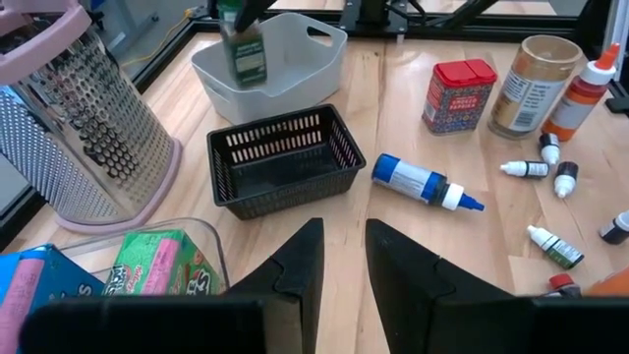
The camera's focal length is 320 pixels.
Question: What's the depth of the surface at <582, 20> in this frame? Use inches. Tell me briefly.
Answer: Approximately 21.1in.

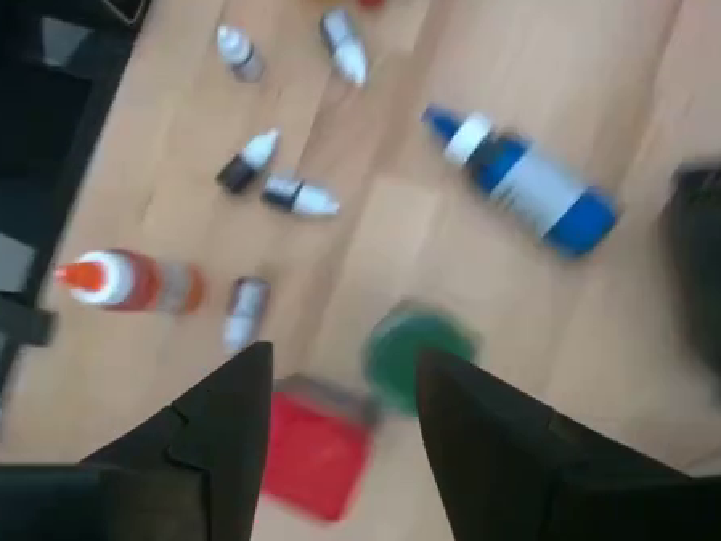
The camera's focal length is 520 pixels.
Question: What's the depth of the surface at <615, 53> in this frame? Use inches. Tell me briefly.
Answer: Approximately 12.5in.

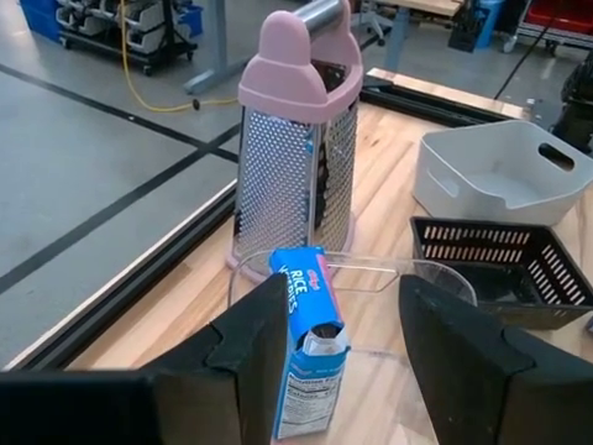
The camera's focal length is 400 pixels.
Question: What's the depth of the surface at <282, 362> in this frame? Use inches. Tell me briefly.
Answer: Approximately 3.7in.

